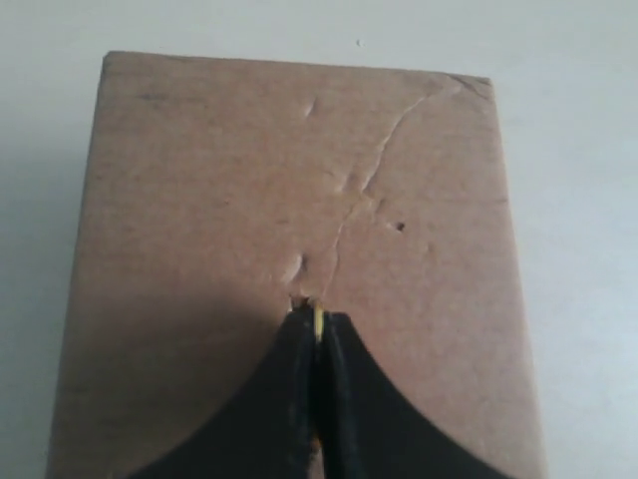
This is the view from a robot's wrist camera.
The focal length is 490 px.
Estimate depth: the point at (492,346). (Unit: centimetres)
Around 14.7 cm.
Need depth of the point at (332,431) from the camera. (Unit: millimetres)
82 mm, roughly.
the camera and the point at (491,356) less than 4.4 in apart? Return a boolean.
False
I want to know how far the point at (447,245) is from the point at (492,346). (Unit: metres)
About 0.032 m, straight-line.
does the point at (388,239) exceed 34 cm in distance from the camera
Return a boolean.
False
